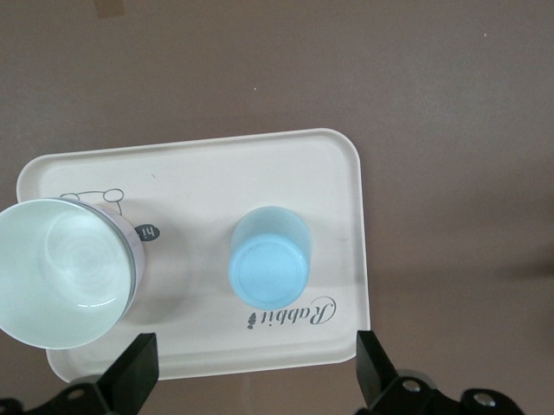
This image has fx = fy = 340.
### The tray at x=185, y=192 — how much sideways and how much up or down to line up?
left 3.0 inches / up 2.6 inches

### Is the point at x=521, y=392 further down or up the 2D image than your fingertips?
down

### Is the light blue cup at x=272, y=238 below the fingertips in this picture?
no

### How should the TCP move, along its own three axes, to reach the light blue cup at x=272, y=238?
right 0.2 inches / up 1.5 inches / forward 2.7 inches

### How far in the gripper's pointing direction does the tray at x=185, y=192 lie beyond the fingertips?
~5.8 inches

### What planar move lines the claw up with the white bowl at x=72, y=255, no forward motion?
left 6.9 inches / up 0.4 inches

